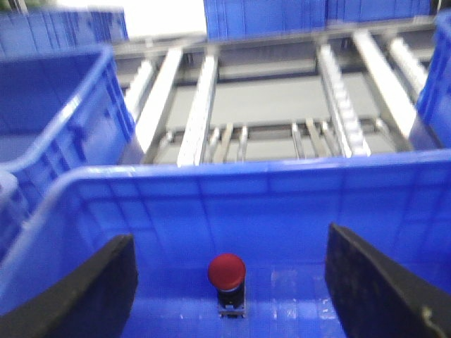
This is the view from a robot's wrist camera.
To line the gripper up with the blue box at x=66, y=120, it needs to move twenty-one centimetres to the left.
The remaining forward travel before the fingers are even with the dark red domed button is nineteen centimetres.
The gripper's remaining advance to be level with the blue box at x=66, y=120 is thirty-four centimetres.
